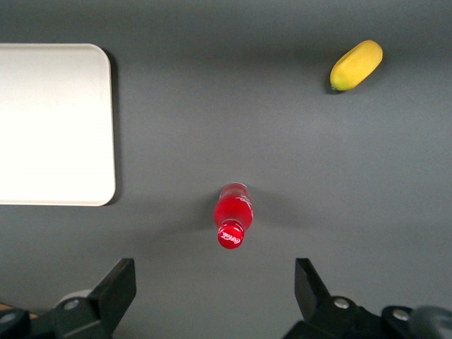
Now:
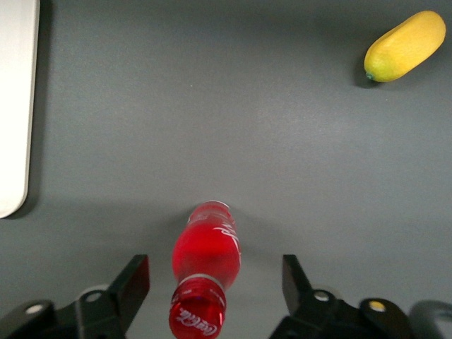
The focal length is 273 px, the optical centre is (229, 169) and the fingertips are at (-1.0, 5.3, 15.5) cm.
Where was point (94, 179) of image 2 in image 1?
[155, 175]
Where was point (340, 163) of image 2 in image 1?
[320, 149]
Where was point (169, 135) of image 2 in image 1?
[200, 142]
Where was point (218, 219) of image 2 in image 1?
[237, 193]
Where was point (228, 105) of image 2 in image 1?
[238, 117]
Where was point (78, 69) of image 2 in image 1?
[137, 104]
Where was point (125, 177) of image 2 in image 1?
[175, 172]
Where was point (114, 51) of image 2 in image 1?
[159, 89]
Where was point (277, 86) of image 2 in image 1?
[271, 100]
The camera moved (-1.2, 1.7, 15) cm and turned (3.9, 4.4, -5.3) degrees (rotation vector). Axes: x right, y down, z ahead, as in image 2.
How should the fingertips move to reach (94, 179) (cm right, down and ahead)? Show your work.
Match in image 1: (155, 175)
Lens distortion: small
Without the rotation = (155, 175) rotated by (-3.9, -4.4, 5.3) degrees = (131, 186)
Shift in x = 131 - 94 = 37 px
Pixels from centre = 131 - 229 = -98 px
Depth = (focal length · move right - pixels from centre · move ahead) / shift = (273 · (-1.2) - (-98) · 15) / 37 = (-327.6 - (-1470)) / 37 = 1142.4 / 37 = 30.9 cm
Right of the camera ≈ -15.4 cm
Down from the camera ≈ 1.1 cm
From the fingertips = (right, down, depth) - fingertips = (-15.4, 1.1, 30.9) - (-1.0, 5.3, 15.5) = (-14.4, -4.2, 15.4) cm
Between the fingers? no
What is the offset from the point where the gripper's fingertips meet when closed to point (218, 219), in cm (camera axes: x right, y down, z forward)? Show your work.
Match in image 1: (237, 193)
Lens distortion: small
Without the rotation = (237, 193) rotated by (-3.9, -4.4, 5.3) degrees = (213, 212)
Shift in y = 212 - 219 = -7 px, too small to triangulate
Depth by eye ≈ 22.9 cm
Right of the camera = (x - centre x) · depth / focal length = (218 - 229) · 22.9 / 273 = -0.9 cm
Down from the camera = (y - centre y) · depth / focal length = (219 - 169) · 22.9 / 273 = 4.2 cm
From the fingertips = (right, down, depth) - fingertips = (-0.9, 4.2, 22.9) - (-1.0, 5.3, 15.5) = (0.1, -1.1, 7.4) cm
Between the fingers? no
